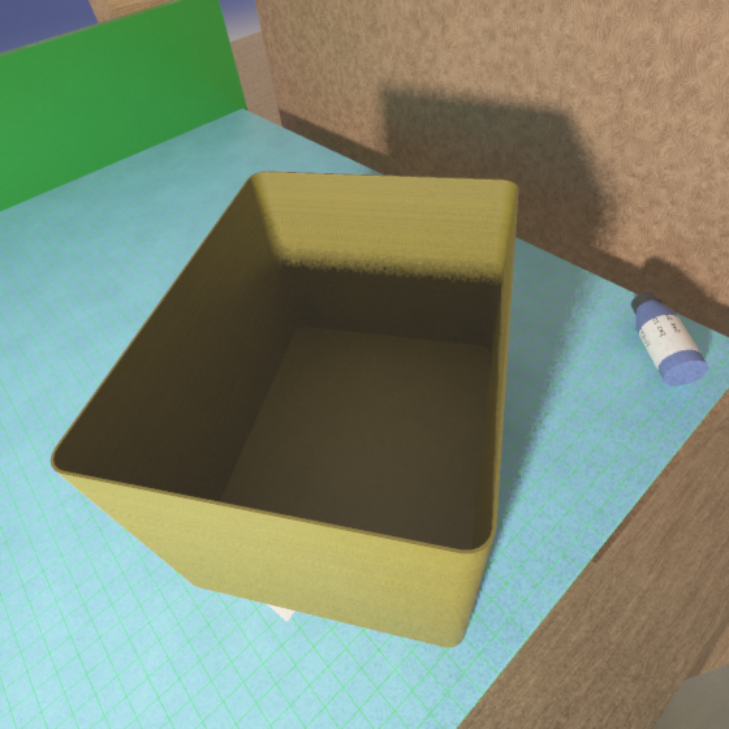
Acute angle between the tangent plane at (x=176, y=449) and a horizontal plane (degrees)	90°
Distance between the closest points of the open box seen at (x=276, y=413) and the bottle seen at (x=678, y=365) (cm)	17 centimetres
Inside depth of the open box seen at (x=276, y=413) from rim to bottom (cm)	22 centimetres
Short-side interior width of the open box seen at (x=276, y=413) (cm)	25 centimetres
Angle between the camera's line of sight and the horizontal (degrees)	50°
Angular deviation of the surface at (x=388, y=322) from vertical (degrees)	0°
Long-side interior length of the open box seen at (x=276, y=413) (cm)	33 centimetres
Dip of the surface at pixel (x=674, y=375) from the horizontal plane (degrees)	90°
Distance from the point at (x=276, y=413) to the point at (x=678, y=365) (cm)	43 centimetres
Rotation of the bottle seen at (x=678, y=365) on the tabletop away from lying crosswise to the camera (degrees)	89°
